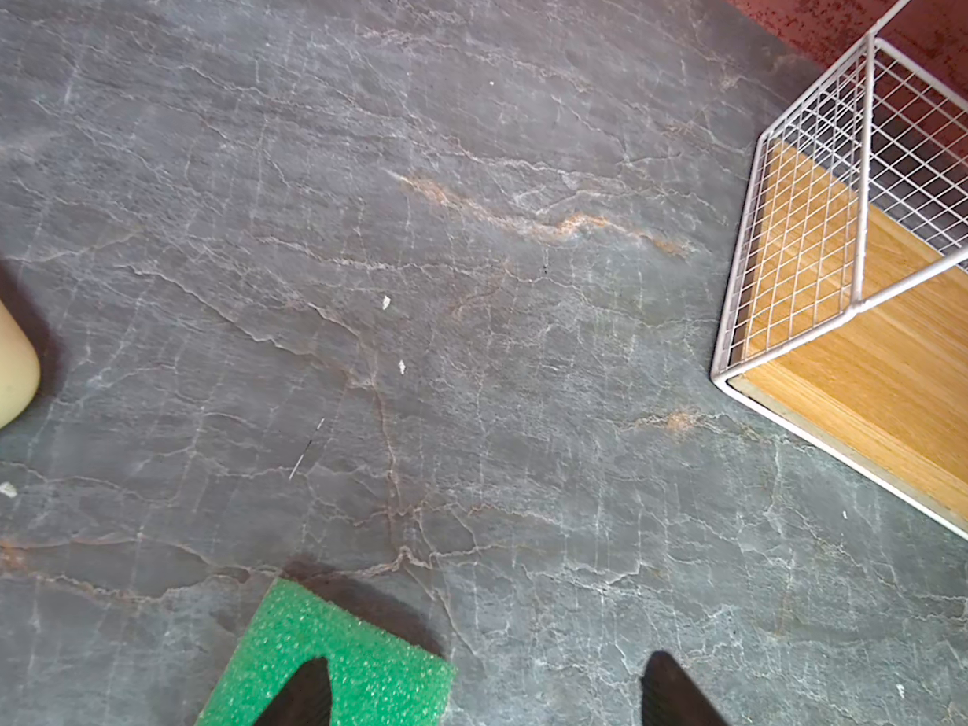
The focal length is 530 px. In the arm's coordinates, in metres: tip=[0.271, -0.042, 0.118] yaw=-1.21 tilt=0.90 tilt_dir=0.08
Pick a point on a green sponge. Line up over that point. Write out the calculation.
Green sponge: at (367, 698)
Going straight down, the gripper lands at: (389, 656)
Error right in the picture ≈ -0.006 m
Error up in the picture ≈ -0.011 m
Picture right, in the arm's axes = (cos(yaw), sin(yaw)) = (cos(-1.21), sin(-1.21)) = (0.353, -0.936)
Picture up, in the arm's axes = (-sin(yaw), cos(yaw)) = (0.936, 0.353)
Move = error right × picture right + error up × picture up = -0.006 × (0.353, -0.936) + (-0.011) × (0.936, 0.353) = (-0.012, 0.002) m
Target = tip + move = (0.271, -0.042) + (-0.012, 0.002) = (0.259, -0.040) m
Distance to move = √((-0.012)² + 0.002²) = 0.012 m
Lined up already (within 0.02 m)? 0.012 < 0.02, so yes
